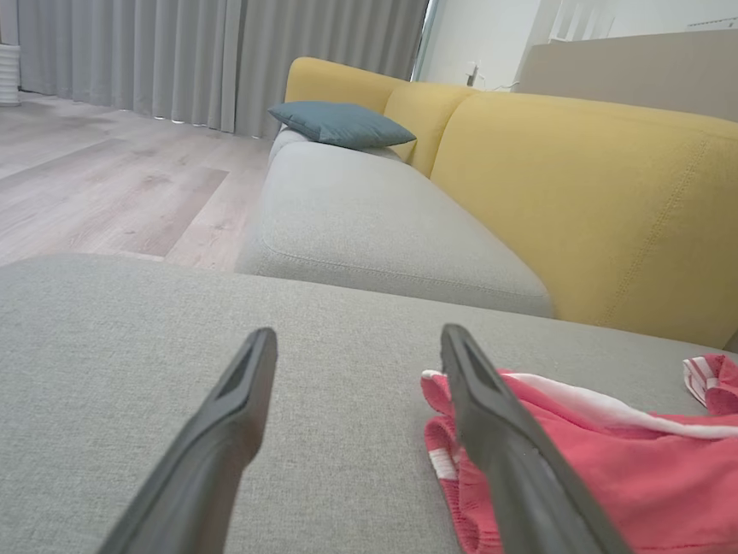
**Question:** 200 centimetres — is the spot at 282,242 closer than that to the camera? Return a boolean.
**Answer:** true

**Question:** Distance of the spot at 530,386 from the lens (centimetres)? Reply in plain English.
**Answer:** 27.0 centimetres.

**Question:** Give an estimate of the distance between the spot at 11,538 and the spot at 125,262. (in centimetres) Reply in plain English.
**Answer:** I'd say 32.3 centimetres.

